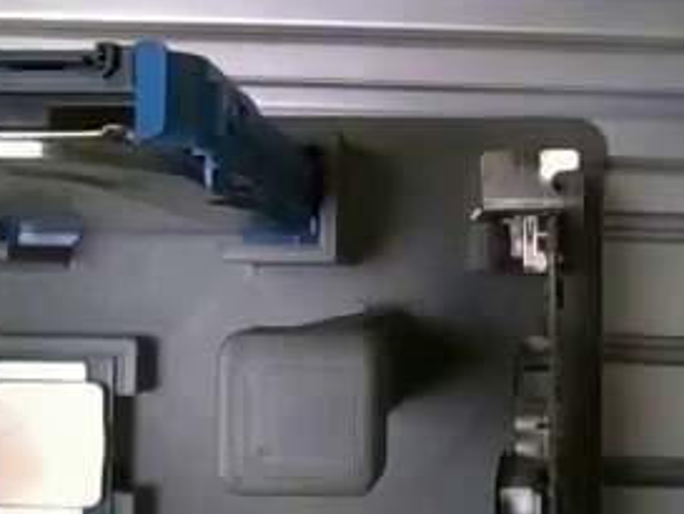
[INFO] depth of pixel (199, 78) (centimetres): 16.7
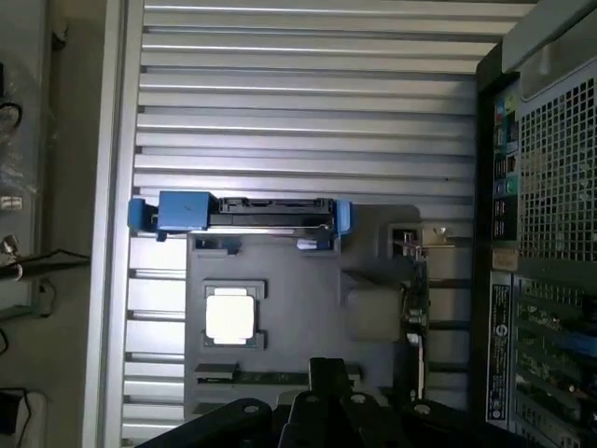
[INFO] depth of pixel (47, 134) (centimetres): 112.7
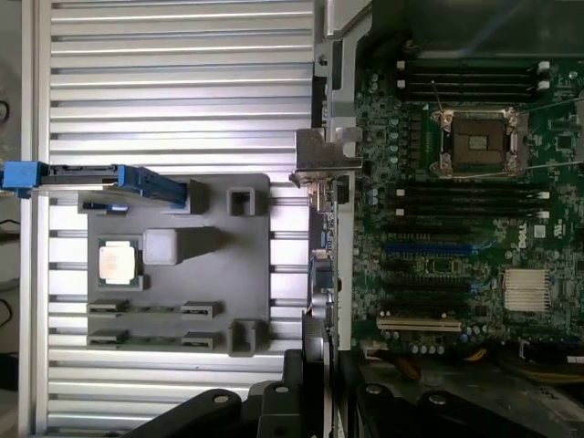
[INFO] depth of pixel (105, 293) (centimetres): 41.8
